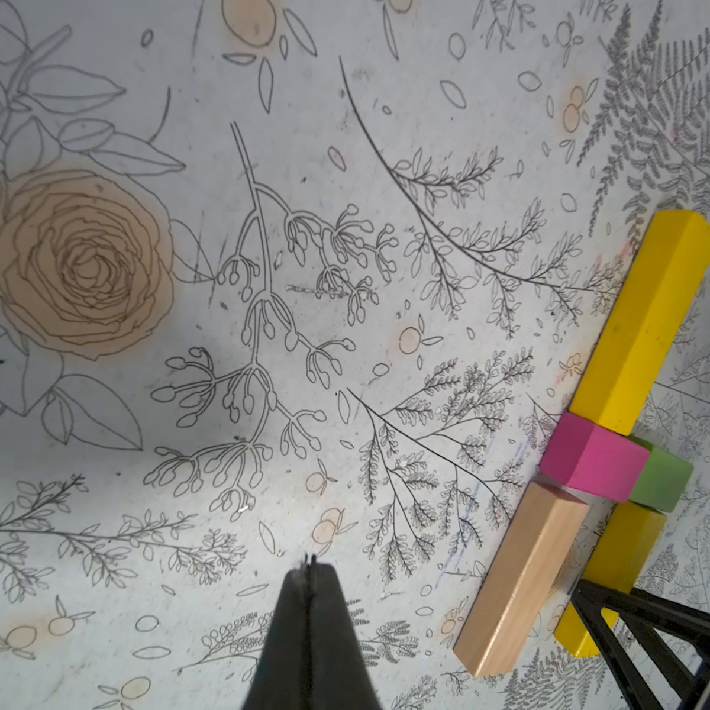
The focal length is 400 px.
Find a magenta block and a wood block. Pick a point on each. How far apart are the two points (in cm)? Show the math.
Magenta block: at (590, 460), depth ≈ 18.4 cm
Wood block: at (551, 513), depth ≈ 18.6 cm
Difference across the image ≈ 2.9 cm
Depth difference = 18.6 − 18.4 = 0.2 cm
Straight-line distance = √(difference across the image² + depth difference²) = √(2.9² + 0.2²) = 2.9 cm
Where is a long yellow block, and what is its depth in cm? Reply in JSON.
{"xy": [681, 242], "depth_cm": 16.9}
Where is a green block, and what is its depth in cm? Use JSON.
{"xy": [665, 474], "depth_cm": 22.5}
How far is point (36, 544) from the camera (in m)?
0.10
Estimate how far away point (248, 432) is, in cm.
12.0
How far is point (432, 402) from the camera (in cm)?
15.2
